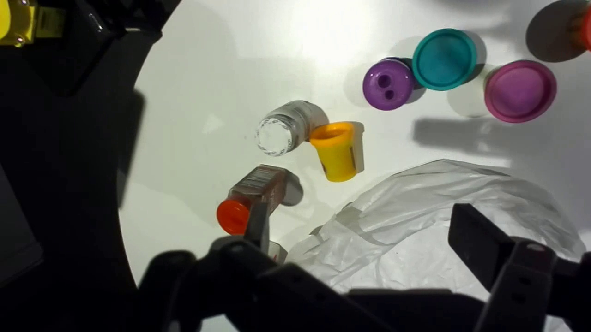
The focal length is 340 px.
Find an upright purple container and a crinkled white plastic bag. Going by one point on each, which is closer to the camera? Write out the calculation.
Upright purple container: at (389, 85), depth ≈ 31.0 cm
Crinkled white plastic bag: at (419, 244), depth ≈ 41.1 cm
Compare the depths: 31.0 < 41.1
Closer: upright purple container
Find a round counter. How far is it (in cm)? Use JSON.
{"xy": [193, 165], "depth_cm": 48.6}
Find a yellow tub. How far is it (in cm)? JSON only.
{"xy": [338, 154], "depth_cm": 35.8}
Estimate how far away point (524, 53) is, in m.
0.313
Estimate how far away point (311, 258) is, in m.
0.368
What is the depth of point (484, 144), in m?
0.353
